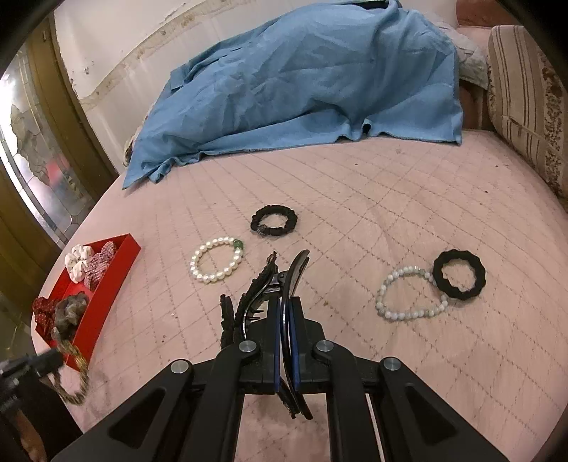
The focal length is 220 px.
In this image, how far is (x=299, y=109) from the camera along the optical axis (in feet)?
1.37

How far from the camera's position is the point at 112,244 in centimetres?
30.3

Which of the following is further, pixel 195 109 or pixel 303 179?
pixel 195 109

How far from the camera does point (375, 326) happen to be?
15.3 centimetres

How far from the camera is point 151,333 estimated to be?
19.8 cm

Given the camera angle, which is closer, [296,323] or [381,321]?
[296,323]

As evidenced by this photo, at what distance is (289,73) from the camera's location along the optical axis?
14.18 inches

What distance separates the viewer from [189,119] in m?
0.47

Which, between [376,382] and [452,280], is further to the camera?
[452,280]

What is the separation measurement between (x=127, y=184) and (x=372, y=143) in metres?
0.67

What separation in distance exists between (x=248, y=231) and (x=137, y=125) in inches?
44.18

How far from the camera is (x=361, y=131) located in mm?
373

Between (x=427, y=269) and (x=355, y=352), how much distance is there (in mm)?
103

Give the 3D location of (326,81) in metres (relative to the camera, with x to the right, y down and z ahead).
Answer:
(0.097, -0.340, 0.353)

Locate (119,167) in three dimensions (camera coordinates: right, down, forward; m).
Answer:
(-0.999, -0.485, 1.015)

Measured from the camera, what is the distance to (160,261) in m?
0.28

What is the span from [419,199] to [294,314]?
0.23 metres
